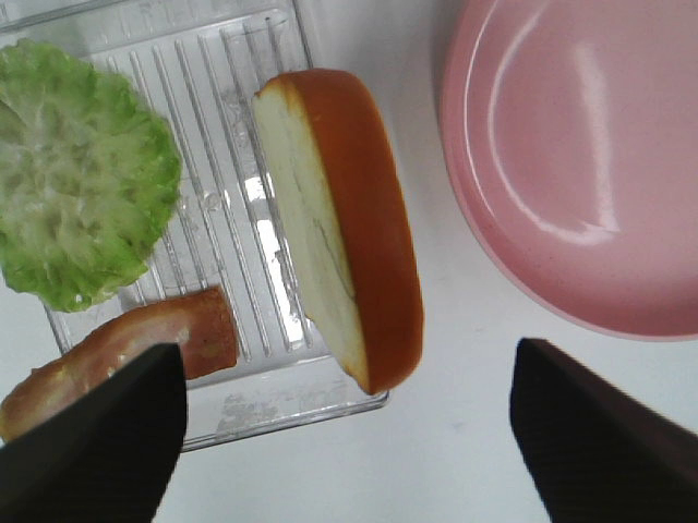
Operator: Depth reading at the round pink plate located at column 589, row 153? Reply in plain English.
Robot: Judging by eye, the round pink plate located at column 589, row 153 is 0.259 metres from the camera.
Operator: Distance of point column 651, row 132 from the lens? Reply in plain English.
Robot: Judging by eye, point column 651, row 132 is 0.257 metres from the camera.
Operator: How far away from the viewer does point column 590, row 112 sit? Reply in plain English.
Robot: From where the picture was taken, point column 590, row 112 is about 0.256 metres away.
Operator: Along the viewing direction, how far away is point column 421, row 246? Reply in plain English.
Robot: Along the camera's viewing axis, point column 421, row 246 is 0.272 metres out.
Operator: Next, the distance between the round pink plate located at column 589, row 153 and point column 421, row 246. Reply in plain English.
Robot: Point column 421, row 246 lies at a distance from the round pink plate located at column 589, row 153 of about 0.091 metres.
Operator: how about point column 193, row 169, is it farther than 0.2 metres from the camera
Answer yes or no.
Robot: Yes
